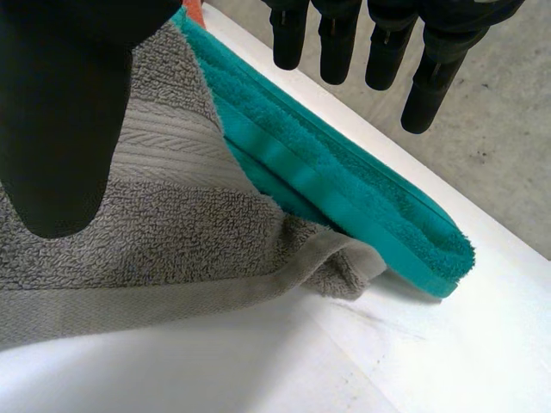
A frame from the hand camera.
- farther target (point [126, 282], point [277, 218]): point [277, 218]
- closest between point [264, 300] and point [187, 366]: point [187, 366]
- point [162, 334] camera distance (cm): 15.4
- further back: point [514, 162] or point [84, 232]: point [514, 162]
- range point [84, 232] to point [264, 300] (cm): 9.6
